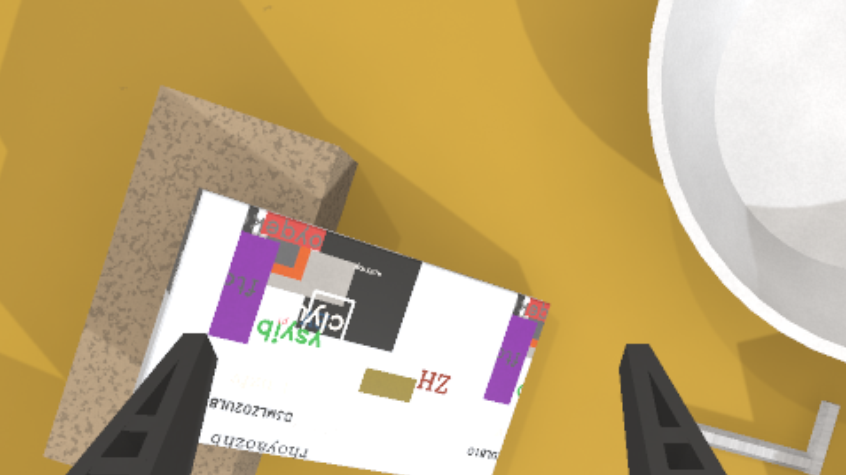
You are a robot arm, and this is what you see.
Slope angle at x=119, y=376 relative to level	0 degrees
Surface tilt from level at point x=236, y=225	27 degrees
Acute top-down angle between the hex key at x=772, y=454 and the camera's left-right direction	15 degrees
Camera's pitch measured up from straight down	4 degrees
